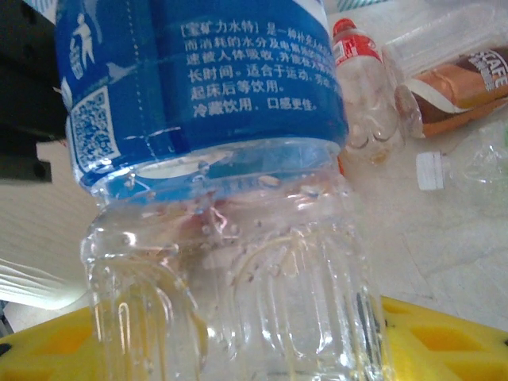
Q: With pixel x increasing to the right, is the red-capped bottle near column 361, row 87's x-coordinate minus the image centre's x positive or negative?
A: Positive.
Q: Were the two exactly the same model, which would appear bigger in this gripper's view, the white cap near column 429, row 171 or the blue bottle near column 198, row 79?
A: The blue bottle.
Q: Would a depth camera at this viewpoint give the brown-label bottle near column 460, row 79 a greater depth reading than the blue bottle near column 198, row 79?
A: Yes.
